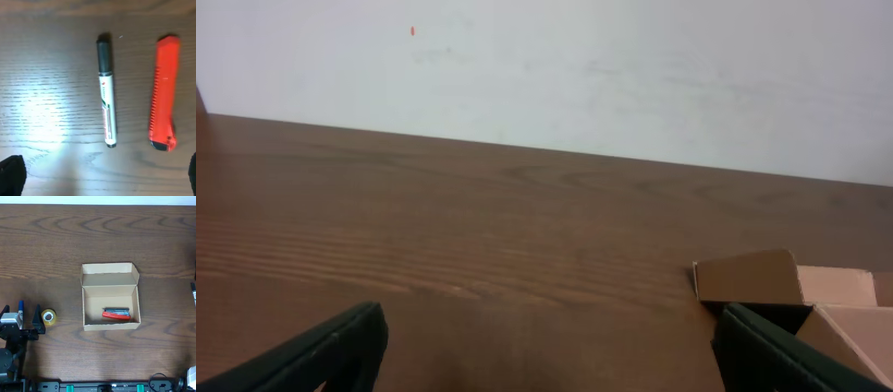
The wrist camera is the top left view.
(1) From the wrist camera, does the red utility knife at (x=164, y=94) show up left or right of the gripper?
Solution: The red utility knife at (x=164, y=94)? right.
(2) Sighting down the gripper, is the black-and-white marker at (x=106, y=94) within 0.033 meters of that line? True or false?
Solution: true
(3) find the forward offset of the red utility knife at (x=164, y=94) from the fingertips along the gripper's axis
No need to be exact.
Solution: The red utility knife at (x=164, y=94): 14 centimeters.
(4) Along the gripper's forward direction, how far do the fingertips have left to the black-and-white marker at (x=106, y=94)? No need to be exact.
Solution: It's 13 centimeters.
